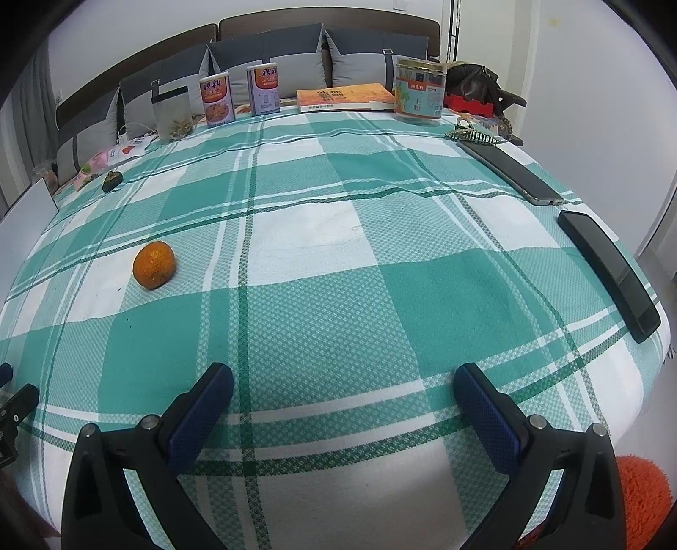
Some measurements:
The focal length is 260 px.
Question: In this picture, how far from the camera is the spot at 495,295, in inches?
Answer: 5.3 in.

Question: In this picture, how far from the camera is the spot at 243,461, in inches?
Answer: 3.3 in.

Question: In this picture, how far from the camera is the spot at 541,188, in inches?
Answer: 9.1 in.

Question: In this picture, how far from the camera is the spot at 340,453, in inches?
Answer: 3.5 in.

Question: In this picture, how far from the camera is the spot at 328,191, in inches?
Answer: 8.1 in.

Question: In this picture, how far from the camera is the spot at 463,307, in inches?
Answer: 5.2 in.

